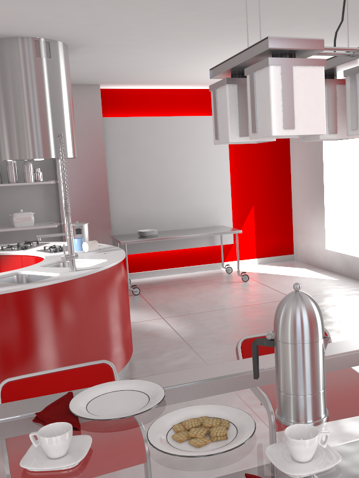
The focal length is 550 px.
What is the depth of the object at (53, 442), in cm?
103.8
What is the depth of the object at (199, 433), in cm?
109.1
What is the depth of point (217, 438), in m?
1.084
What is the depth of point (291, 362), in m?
1.089
